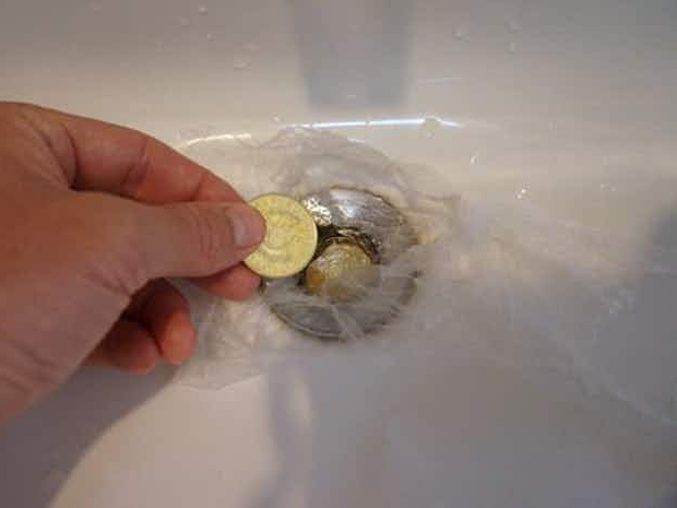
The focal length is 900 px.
For this image, determine the depth of the gold coin at pixel (283, 237). Round it. Answer: 11in
How far does the camera sit from pixel (130, 71)? Round it. Answer: 11in
What's the depth of pixel (277, 104) in this frame? Round it. Answer: 12in
From the camera's point of view, is pixel (646, 60) more than 6.1in away? Write 1 for yes and 0 for no. Answer: 1
Where along the depth axis is pixel (239, 16), counting from the camera? Round it. Answer: 11in
